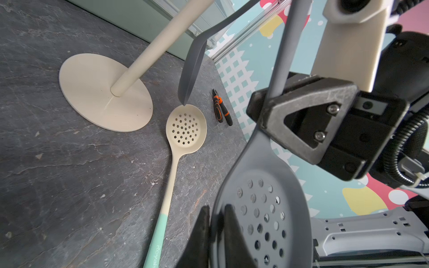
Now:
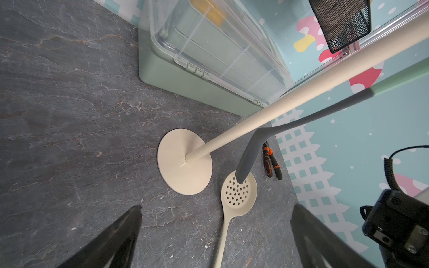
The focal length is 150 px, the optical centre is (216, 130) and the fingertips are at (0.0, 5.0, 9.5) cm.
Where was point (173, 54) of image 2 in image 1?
out of view
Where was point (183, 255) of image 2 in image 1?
[121, 194]
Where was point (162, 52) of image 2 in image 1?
out of view
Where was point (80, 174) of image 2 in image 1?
out of view
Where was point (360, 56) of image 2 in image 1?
out of view
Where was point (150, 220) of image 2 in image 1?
[57, 158]
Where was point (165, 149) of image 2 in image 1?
[71, 76]
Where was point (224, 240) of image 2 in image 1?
[173, 176]
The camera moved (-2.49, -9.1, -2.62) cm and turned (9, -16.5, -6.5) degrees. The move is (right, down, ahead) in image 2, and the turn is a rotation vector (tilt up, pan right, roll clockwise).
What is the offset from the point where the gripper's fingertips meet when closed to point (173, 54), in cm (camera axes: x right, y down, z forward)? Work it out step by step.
Same point in image 1: out of view, so can't triangulate
Depth ≈ 26.8 cm
Right of the camera ≈ -7.6 cm
Down from the camera ≈ -12.6 cm
Offset = (right, down, depth) - fingertips = (-7.6, -12.6, 26.8) - (0.0, 5.0, 9.5) = (-7.6, -17.6, 17.3) cm
Between the fingers? no
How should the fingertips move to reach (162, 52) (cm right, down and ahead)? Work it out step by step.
Same point in image 1: out of view, so can't triangulate
Depth ≈ 25.8 cm
Right of the camera ≈ -9.3 cm
Down from the camera ≈ -12.5 cm
Offset = (right, down, depth) - fingertips = (-9.3, -12.5, 25.8) - (0.0, 5.0, 9.5) = (-9.3, -17.5, 16.3) cm
Between the fingers? no
